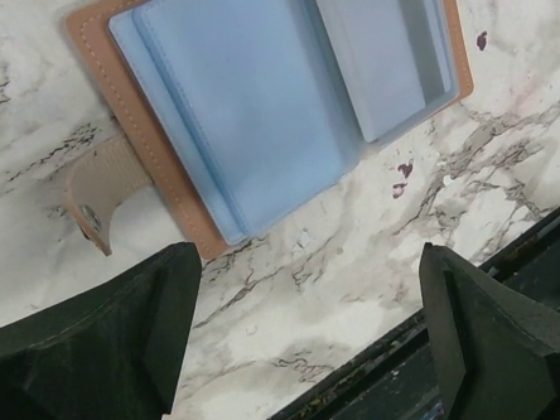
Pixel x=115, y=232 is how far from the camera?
I'd say 19.2 cm.
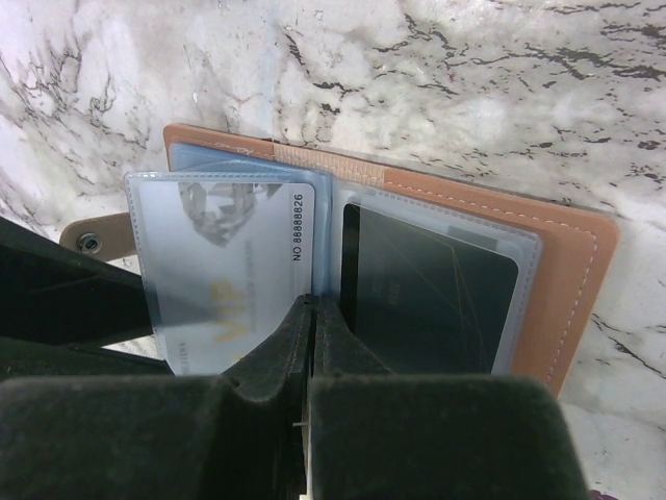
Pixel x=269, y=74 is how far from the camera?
I'd say 13.3 cm.
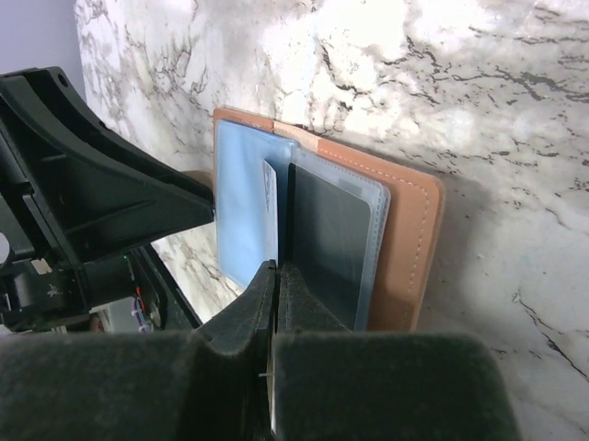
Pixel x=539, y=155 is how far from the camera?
I'd say 9.1 cm.
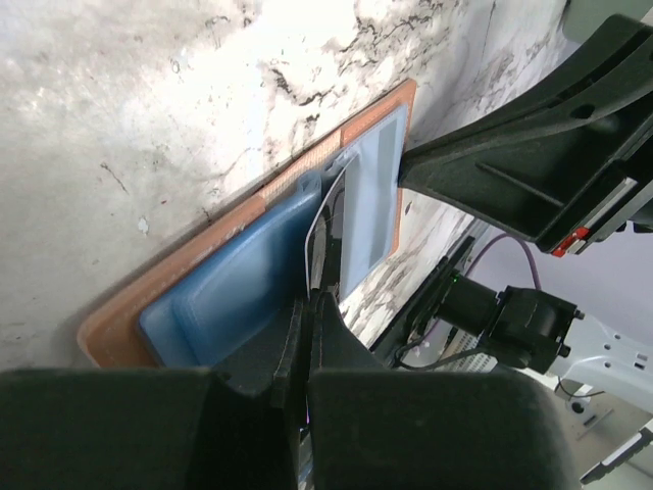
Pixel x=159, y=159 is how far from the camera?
I'd say 8.8 cm.
